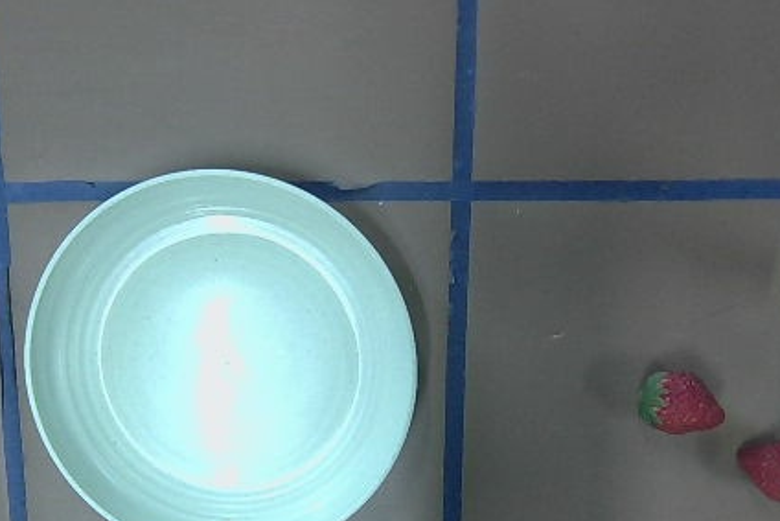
[request] At the same distance, could all of the plate @ (219, 350) be captured in a frame sized to just contain the strawberry @ (677, 402)?
[reply] No
[request] If the goal is to get the strawberry @ (677, 402) nearer the photo's vertical midline, should I tap its right or left side?
[reply] Right
[request] With the plate @ (219, 350) in the right hand and the strawberry @ (677, 402) in the left, each pinched across its width, which hand has the larger gap between its fingers, right arm or left arm?
[reply] Right arm
